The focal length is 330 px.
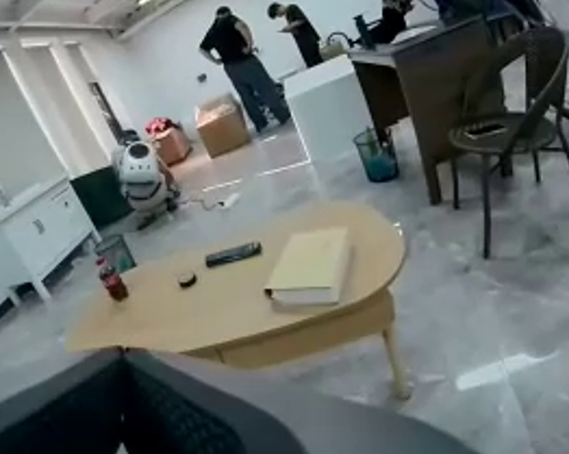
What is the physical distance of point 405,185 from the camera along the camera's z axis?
2.007 meters

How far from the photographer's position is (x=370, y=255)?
0.843 meters

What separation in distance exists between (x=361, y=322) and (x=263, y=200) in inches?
70.89

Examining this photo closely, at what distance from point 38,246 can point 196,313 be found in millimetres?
2077

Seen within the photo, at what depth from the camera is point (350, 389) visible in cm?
104.3

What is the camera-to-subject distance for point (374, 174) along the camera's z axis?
215.0 centimetres

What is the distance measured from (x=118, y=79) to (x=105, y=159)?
159.2 cm

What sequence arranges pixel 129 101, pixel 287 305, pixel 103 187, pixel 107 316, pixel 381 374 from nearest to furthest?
1. pixel 287 305
2. pixel 107 316
3. pixel 381 374
4. pixel 103 187
5. pixel 129 101

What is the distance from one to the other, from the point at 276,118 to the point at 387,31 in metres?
2.776

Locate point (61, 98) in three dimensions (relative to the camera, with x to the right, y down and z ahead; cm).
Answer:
(-289.0, -178.2, 351.3)

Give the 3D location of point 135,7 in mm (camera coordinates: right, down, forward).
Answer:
(-2145, -3682, 4354)

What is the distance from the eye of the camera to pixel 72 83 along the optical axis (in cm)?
377.0

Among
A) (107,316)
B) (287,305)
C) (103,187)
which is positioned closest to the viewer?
(287,305)

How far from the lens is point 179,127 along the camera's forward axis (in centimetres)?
508.5

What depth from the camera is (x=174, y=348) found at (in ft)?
2.399

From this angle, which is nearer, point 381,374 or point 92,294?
point 381,374

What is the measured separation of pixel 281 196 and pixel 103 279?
5.556ft

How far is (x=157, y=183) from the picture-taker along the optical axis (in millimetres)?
2667

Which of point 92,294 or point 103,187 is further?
point 103,187

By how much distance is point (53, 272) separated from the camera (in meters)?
2.510

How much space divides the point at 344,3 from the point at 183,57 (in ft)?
9.107

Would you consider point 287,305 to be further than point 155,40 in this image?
No

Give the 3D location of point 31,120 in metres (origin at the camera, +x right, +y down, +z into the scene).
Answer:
(-2.828, -1.254, 2.873)
